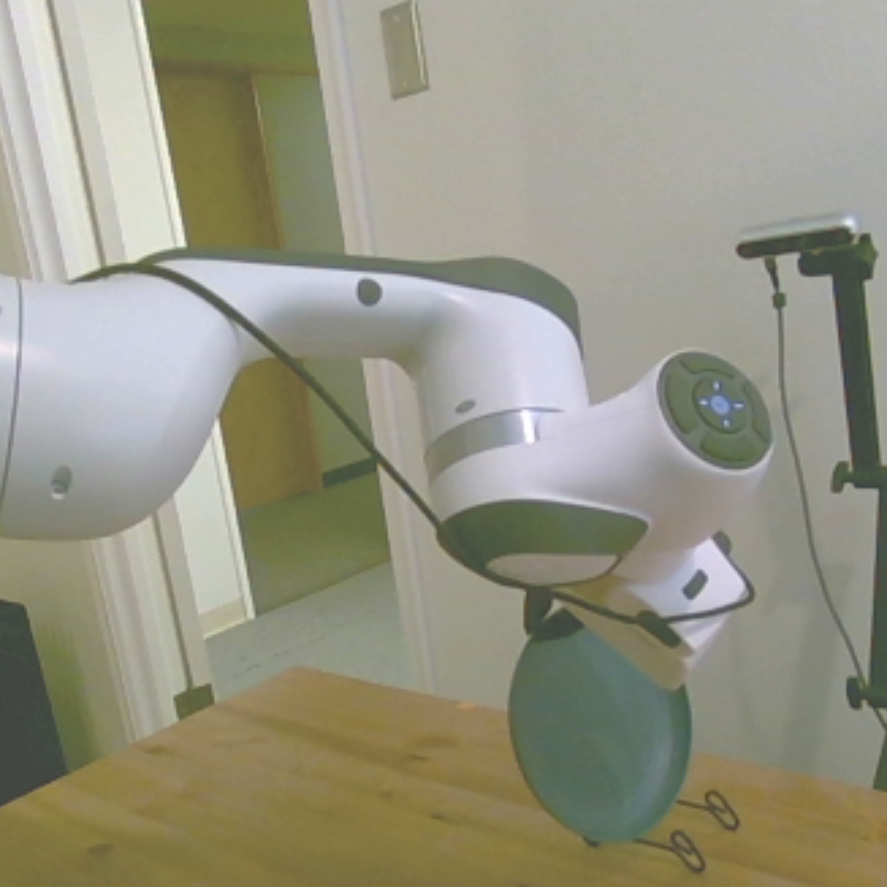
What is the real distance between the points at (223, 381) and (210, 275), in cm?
5.3
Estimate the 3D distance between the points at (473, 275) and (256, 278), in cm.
12.6
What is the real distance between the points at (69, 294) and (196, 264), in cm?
7.2
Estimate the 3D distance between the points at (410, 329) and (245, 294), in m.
0.11
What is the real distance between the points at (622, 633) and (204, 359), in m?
0.37
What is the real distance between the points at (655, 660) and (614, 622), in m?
0.04
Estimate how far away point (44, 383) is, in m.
0.40
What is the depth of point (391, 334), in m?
0.57
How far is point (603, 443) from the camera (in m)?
0.53
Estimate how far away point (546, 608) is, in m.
0.79
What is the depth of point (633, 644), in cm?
71.8
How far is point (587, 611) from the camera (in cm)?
73.0
